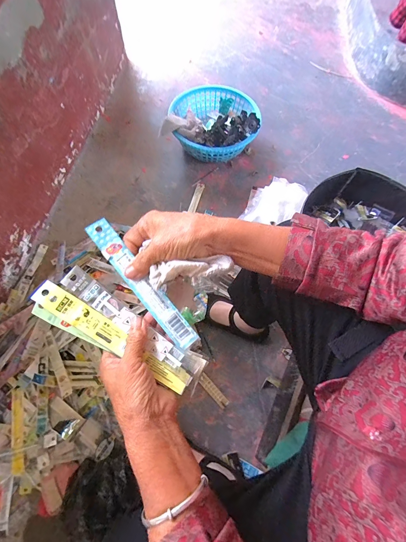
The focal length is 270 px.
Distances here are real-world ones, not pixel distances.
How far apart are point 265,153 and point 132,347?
974 millimetres

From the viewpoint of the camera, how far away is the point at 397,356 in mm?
230

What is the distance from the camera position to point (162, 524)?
0.219m

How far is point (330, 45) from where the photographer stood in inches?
53.60

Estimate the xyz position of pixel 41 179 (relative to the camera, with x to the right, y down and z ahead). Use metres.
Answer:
(-0.506, -0.287, 0.839)

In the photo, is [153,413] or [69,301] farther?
[69,301]

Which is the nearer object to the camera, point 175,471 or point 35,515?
point 175,471

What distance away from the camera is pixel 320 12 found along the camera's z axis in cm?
149.9

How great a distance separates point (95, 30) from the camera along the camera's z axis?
0.964 meters

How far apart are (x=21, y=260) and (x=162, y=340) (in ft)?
2.395

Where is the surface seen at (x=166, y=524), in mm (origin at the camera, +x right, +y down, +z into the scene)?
(-30, 206, 218)

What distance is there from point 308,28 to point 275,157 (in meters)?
0.957

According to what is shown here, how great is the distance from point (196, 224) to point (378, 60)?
145.3cm

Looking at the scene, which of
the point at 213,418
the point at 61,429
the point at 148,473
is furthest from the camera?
the point at 213,418

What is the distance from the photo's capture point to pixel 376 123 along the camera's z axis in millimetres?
1127

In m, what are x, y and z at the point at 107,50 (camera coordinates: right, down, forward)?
(-0.379, -0.875, 1.067)

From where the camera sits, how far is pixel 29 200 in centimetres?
80.8

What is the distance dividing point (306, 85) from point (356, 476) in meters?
1.440

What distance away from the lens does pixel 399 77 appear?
1.144 m

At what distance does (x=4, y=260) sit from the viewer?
2.466 ft

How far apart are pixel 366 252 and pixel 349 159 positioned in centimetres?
94.8

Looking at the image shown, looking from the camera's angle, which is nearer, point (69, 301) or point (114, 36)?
point (69, 301)

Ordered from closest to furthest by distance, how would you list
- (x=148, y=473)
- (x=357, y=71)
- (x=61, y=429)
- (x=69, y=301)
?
(x=148, y=473), (x=69, y=301), (x=61, y=429), (x=357, y=71)
